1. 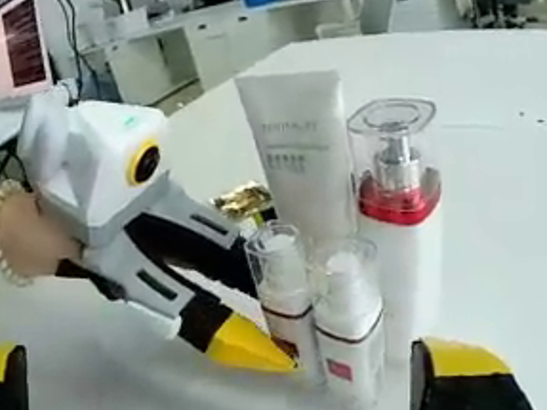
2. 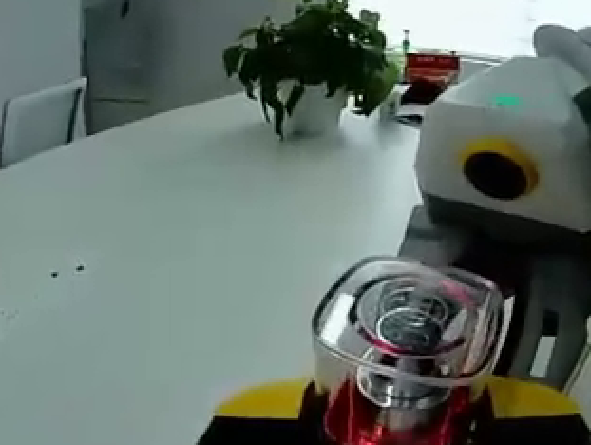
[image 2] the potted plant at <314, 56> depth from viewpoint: 75.1 cm
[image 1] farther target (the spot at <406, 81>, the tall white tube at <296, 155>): the spot at <406, 81>
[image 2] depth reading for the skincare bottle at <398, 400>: 8.1 cm
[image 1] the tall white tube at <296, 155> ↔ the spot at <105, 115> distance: 10.4 cm
